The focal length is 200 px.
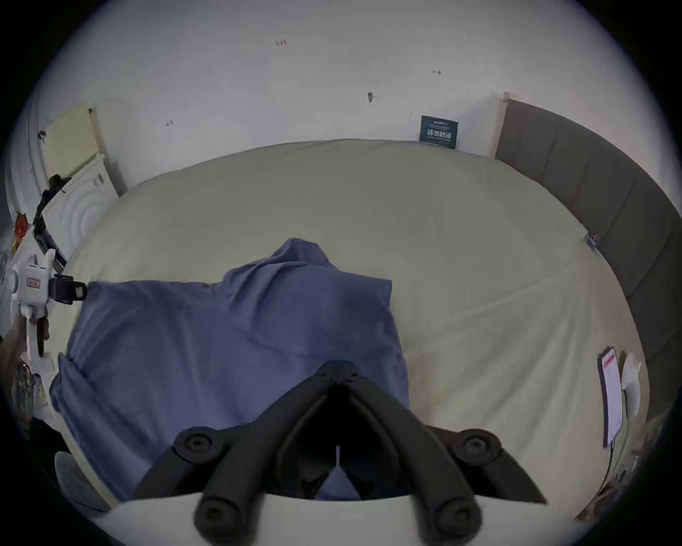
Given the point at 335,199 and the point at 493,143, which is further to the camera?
the point at 493,143

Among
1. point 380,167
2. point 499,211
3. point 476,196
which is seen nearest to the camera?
point 499,211

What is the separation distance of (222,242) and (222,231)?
1.28 inches

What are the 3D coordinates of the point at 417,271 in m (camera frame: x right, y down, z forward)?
(0.089, -0.003, 0.223)

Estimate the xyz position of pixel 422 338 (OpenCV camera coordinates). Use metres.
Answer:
(0.076, 0.060, 0.172)

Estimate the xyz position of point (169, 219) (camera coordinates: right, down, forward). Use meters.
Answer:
(-0.396, -0.125, 0.347)

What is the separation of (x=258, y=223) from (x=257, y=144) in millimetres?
701

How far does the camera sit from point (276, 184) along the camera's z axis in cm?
40.0

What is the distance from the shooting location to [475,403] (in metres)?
0.126

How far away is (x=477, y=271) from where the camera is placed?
0.218m

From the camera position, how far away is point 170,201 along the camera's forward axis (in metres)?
0.424

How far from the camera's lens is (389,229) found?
27.5cm

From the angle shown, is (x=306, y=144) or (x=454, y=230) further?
(x=306, y=144)

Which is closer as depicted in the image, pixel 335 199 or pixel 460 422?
pixel 460 422

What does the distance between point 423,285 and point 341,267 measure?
9.5cm

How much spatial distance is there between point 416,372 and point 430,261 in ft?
0.447

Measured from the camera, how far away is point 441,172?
0.429 metres

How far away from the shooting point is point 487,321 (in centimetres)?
17.4

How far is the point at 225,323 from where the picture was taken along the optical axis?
0.184m

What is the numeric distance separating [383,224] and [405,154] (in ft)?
1.294

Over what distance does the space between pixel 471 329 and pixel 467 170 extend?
50.4cm

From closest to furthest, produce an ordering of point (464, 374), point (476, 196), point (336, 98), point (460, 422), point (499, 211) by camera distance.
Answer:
point (460, 422) → point (464, 374) → point (499, 211) → point (476, 196) → point (336, 98)

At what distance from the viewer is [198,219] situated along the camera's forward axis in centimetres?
33.0
